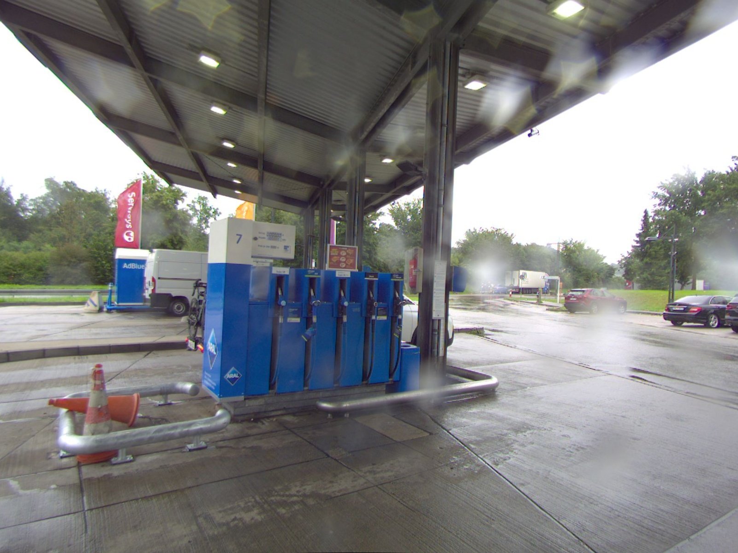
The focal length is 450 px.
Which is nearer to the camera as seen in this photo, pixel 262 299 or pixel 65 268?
pixel 262 299

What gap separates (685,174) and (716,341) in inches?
1825

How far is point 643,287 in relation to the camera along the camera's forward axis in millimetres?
42248

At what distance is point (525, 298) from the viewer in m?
46.9

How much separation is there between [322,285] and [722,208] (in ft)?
165

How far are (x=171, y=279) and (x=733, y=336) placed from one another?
1912cm

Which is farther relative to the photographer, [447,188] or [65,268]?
[65,268]

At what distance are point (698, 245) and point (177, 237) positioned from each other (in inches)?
2095

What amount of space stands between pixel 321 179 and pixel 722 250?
5440 cm

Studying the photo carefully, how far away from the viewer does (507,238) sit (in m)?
80.4

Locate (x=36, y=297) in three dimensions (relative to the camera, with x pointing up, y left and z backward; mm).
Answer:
(-956, 15895, -21245)

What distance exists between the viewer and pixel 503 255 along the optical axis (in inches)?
3030

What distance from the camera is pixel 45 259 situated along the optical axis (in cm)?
3800

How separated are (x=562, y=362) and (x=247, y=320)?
6.10 m

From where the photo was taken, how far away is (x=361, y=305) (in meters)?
5.47

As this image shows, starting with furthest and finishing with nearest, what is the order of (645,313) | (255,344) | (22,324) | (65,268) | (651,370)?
(65,268) > (645,313) > (22,324) > (651,370) > (255,344)

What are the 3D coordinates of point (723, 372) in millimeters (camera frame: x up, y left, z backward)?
(-1601, -6161, -8045)

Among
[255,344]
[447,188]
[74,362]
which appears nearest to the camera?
[255,344]

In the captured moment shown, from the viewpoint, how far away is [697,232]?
53.2 meters

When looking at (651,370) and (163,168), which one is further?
(163,168)

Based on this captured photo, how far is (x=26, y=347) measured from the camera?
766 cm

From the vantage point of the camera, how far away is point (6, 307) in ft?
57.6

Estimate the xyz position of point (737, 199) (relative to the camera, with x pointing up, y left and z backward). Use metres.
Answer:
(8.14, -40.63, -51.24)
